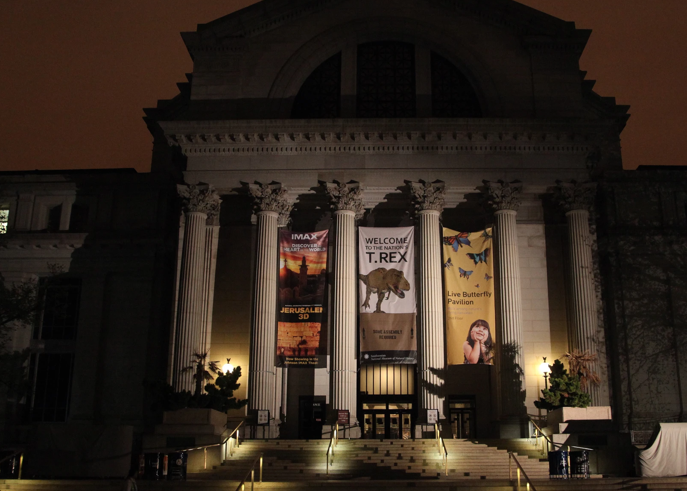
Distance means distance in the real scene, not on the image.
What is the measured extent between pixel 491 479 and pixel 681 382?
1600 cm

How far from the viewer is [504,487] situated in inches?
805

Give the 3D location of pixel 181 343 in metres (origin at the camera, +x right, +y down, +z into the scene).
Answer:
(-7.02, 4.28, 32.87)

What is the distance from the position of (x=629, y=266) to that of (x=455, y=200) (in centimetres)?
946

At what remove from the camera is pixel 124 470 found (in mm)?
25856

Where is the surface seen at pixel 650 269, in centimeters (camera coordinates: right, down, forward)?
(1532, 117, 3660)

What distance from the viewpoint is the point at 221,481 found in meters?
22.1

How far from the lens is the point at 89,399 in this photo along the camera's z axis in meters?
37.1

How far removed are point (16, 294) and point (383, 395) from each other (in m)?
16.3

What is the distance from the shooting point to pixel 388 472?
25.2 metres

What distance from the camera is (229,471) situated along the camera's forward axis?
25.4 meters

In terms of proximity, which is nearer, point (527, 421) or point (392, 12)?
point (527, 421)

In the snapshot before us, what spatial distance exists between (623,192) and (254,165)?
739 inches

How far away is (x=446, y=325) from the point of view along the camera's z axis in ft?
105

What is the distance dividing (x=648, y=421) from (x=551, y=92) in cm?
1656

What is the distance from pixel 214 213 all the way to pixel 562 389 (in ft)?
57.9

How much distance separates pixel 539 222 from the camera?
36309mm

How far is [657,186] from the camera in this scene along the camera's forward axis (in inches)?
1501

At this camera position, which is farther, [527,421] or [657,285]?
[657,285]

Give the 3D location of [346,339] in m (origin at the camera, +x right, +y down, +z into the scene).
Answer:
(0.15, 3.98, 31.78)
